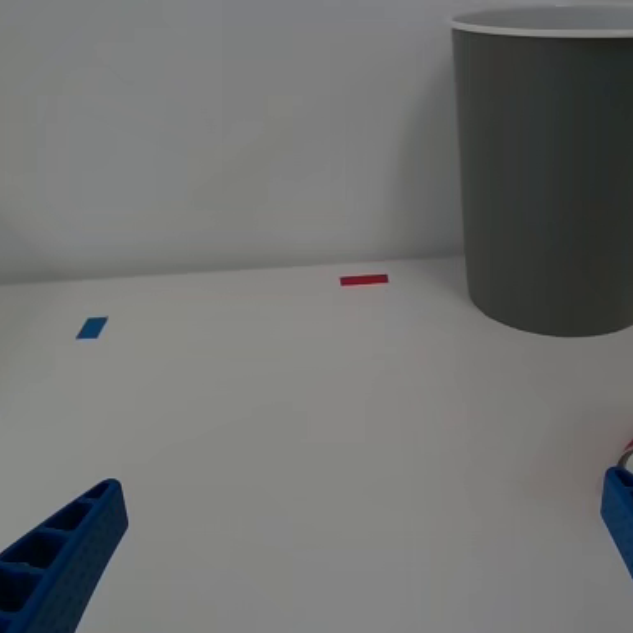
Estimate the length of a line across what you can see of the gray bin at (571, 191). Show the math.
Real span ~ 28.0 cm
Opposite edges: (599, 7), (599, 334)
Span in pixels = 334 - 7 = 327 px
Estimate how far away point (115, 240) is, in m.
0.650
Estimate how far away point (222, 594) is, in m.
0.320
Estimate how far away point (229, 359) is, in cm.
51.4
